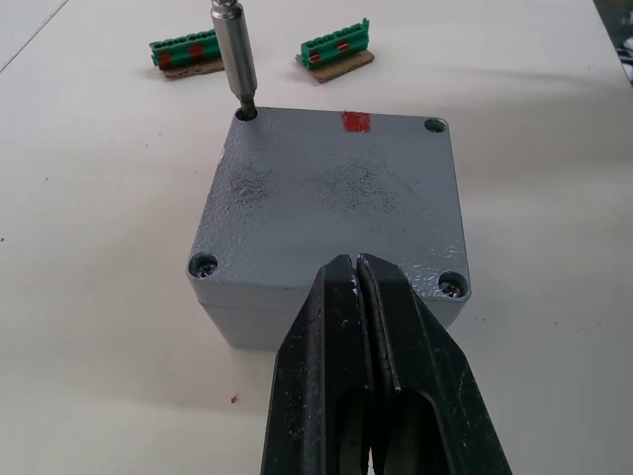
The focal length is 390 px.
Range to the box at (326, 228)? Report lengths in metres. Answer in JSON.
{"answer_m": 0.10}

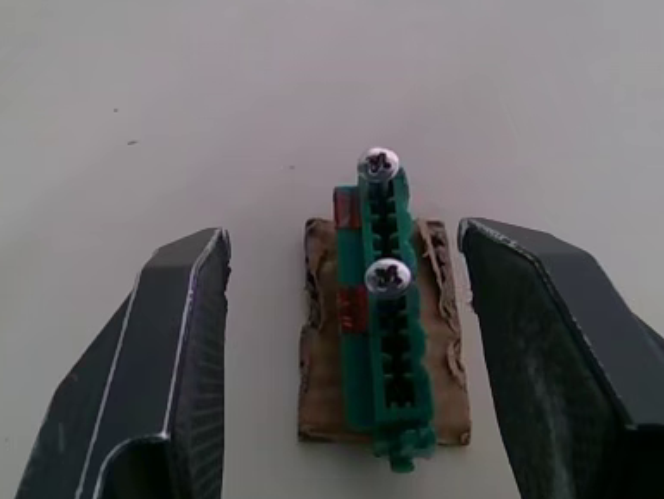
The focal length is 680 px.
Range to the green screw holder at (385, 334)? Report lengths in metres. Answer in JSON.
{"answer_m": 0.11}

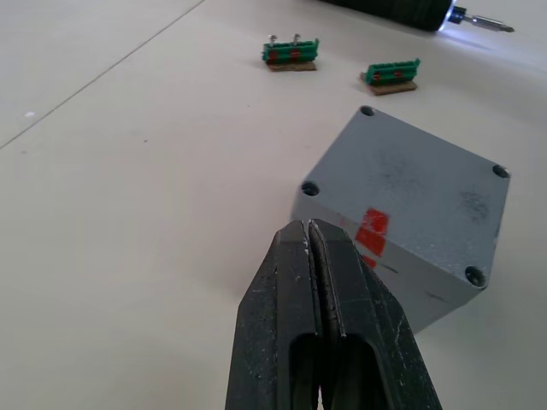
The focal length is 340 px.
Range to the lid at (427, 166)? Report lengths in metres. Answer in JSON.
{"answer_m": 0.14}

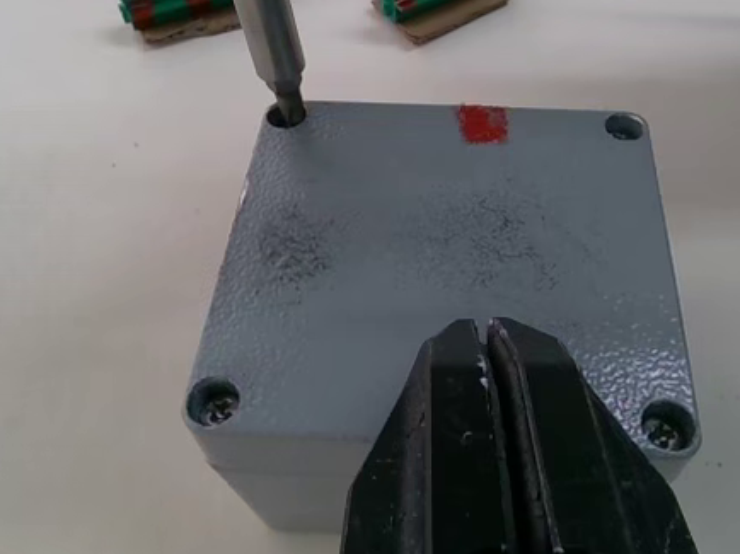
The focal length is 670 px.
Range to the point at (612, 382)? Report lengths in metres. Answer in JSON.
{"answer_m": 0.09}

